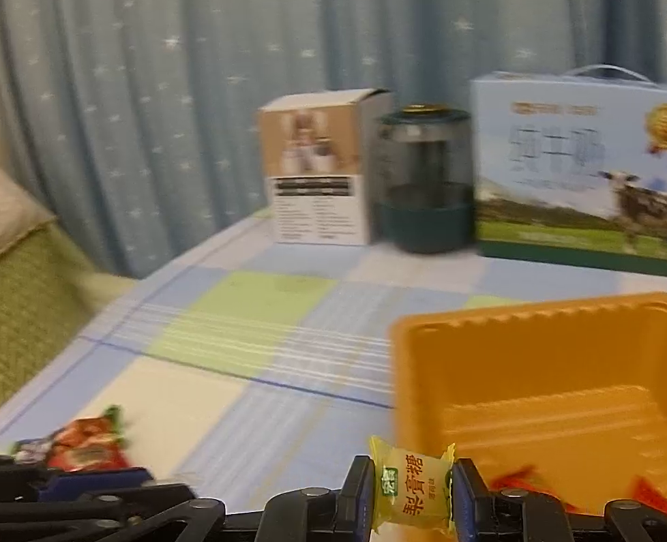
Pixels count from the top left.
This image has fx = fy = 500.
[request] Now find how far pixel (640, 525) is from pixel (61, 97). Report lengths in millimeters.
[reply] 1448mm
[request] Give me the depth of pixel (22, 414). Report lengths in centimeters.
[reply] 43.9cm
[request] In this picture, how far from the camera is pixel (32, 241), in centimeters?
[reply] 109.3cm
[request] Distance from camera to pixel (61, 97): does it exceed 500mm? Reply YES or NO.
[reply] YES
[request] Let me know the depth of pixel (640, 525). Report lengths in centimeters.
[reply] 6.7cm
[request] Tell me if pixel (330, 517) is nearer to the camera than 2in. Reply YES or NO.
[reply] NO
